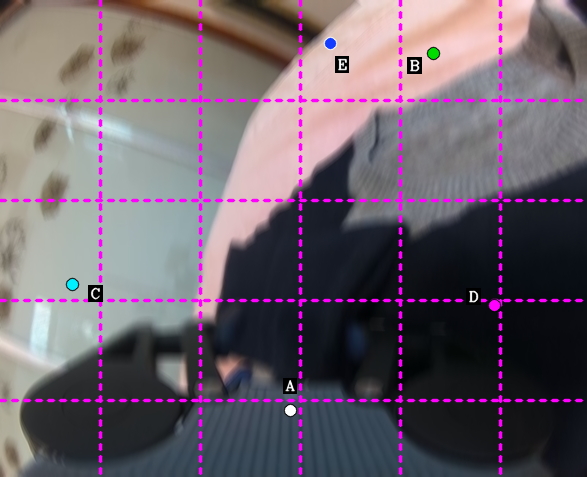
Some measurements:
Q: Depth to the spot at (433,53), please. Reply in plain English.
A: The camera is separated from the spot at (433,53) by 14.5 cm.
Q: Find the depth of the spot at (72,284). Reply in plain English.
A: The z-distance from the camera to the spot at (72,284) is 59.1 cm.
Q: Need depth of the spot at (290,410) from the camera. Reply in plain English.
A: The estimated depth of the spot at (290,410) from the camera is 5.2 cm.
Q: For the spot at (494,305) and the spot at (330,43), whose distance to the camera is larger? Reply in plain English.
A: Between the spot at (494,305) and the spot at (330,43), the greater distance from the camera belongs to the spot at (330,43).
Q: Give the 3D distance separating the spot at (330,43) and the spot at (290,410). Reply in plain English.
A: The spot at (290,410) lies at a distance from the spot at (330,43) of about 45.2 cm.
